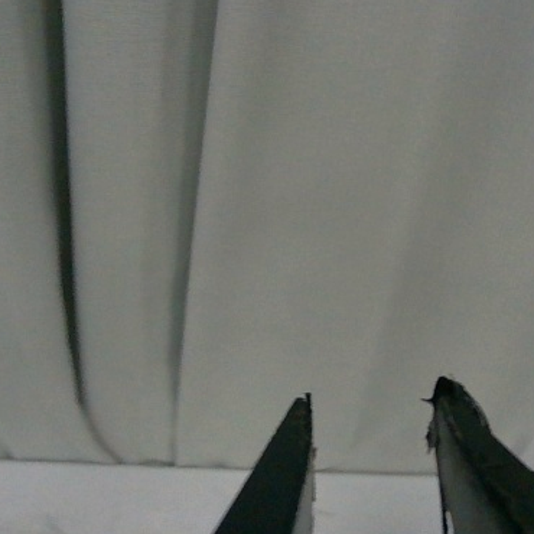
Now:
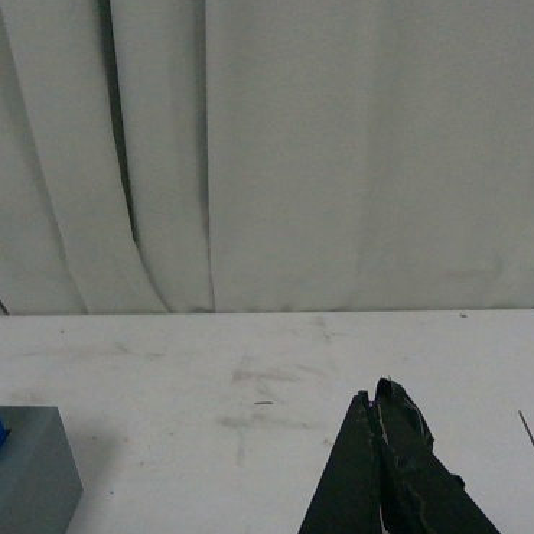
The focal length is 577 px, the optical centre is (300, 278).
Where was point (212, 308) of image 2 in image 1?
[173, 461]
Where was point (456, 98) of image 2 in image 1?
[515, 284]
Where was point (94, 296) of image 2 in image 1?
[22, 445]
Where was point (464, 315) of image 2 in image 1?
hidden
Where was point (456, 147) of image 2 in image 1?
[502, 333]
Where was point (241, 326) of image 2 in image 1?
[207, 494]
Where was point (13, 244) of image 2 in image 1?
out of view
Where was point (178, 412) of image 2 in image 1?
out of view
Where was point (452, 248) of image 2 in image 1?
hidden
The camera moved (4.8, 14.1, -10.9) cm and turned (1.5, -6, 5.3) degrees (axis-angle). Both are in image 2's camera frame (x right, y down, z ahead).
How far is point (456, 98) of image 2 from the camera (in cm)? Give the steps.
Match in image 1: (515, 284)
Lens distortion: small
Corrected for the turn = (515, 284) rotated by (-1.5, 6, -5.3) degrees = (587, 276)
Shift in y = 276 - 98 = 178 px
Pixels from centre = 276 - 278 = -2 px
Depth = (focal length × move down - pixels from centre × move ahead) / shift = (577 × 14.1 - (-2) × (-10.9)) / 178 = (8135.7 - 21.8) / 178 = 8113.9 / 178 = 45.6 cm
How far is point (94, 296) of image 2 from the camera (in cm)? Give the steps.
Match in image 1: (22, 445)
Lens distortion: small
Corrected for the turn = (22, 445) rotated by (-1.5, 6, -5.3) degrees = (108, 476)
Shift in y = 476 - 296 = 180 px
Pixels from centre = 476 - 278 = 198 px
Depth = (focal length × move down - pixels from centre × move ahead) / shift = (577 × 14.1 - 198 × (-10.9)) / 180 = (8135.7 - (-2158.2)) / 180 = 10293.9 / 180 = 57.2 cm
